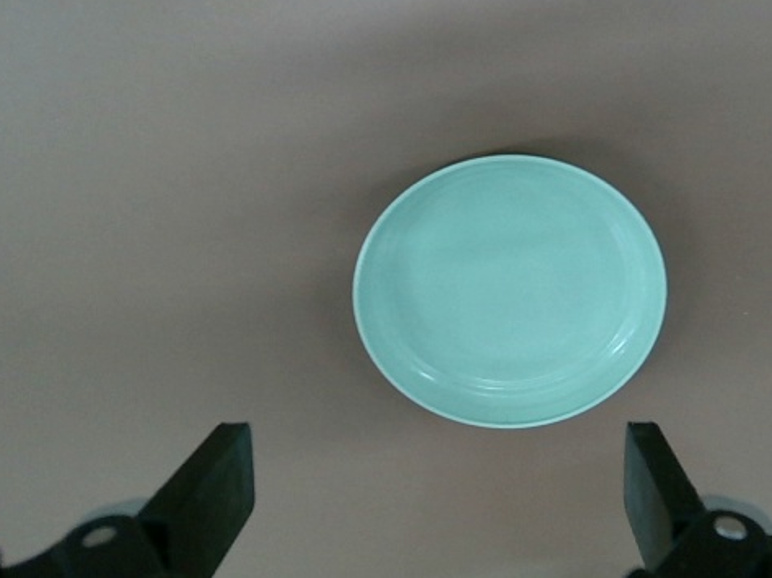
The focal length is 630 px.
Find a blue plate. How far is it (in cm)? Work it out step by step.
Location: (510, 284)
Opposite edges: (354, 291), (665, 291)
Span in pixels = 665 - 354 = 311 px
Physical span: about 19.5 cm
Depth = focal length * physical span / span in pixels = 630 * 19.5 / 311 = 39.5 cm
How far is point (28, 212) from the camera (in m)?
0.404
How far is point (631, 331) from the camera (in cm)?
41.8
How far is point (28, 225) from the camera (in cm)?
40.7
